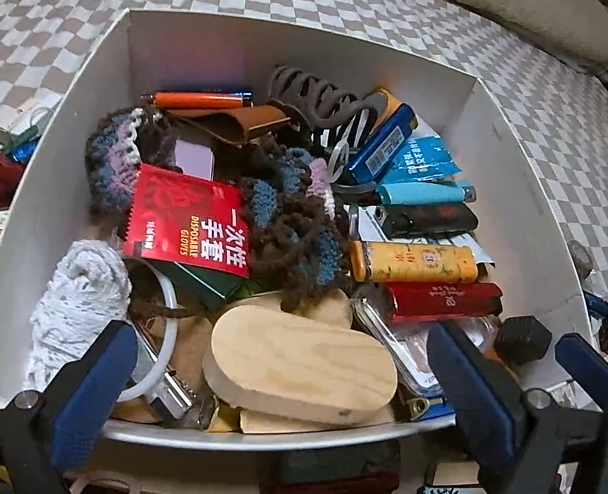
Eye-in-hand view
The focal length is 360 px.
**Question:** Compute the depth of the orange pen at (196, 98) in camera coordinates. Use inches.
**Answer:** 9.3 inches

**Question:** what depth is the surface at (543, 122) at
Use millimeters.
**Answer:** 527 millimeters

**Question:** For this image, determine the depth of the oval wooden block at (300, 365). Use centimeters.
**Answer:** 14.9 centimeters

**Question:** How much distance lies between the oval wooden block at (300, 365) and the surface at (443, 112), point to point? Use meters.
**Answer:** 0.271 meters

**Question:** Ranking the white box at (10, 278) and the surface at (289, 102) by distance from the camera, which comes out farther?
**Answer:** the surface at (289, 102)

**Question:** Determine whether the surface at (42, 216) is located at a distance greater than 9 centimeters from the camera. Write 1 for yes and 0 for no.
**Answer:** 1

